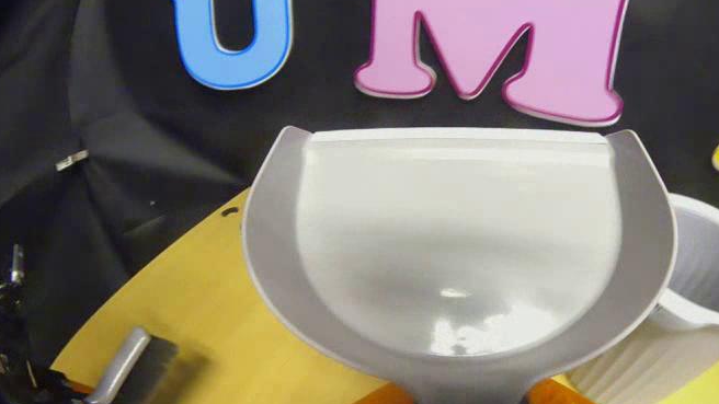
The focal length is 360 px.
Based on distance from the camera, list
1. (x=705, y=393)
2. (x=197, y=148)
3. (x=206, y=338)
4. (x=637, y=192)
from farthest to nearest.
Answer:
(x=197, y=148) → (x=206, y=338) → (x=705, y=393) → (x=637, y=192)

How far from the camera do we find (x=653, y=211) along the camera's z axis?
0.12m

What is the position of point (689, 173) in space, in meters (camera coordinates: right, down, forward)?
(0.353, -0.043, 0.256)

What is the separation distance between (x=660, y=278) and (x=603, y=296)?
0.03 m

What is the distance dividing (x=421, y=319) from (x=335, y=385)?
0.901 feet

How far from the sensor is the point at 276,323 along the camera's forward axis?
1.488ft

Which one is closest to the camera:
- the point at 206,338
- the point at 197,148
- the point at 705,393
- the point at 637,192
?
the point at 637,192

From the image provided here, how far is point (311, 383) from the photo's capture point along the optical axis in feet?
1.19

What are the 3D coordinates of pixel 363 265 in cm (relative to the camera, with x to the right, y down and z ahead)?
(0.1, 3.6, 17.4)

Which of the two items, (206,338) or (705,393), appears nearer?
(705,393)

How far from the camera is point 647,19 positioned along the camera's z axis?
0.20 m

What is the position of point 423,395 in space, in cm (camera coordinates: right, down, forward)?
(1.8, 7.8, 10.6)

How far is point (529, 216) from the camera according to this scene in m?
0.15

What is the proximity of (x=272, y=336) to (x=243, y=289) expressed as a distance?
4.67 inches

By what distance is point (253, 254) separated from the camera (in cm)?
15.5

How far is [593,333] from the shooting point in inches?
4.38

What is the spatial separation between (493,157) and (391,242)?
0.07 m

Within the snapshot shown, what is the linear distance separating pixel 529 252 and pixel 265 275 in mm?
123

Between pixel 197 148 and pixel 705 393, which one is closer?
pixel 705 393

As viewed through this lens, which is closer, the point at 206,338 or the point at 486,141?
the point at 486,141

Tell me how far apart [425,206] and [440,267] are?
0.118 ft

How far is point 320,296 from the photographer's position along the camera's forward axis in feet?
0.55

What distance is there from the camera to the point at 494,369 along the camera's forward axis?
119mm
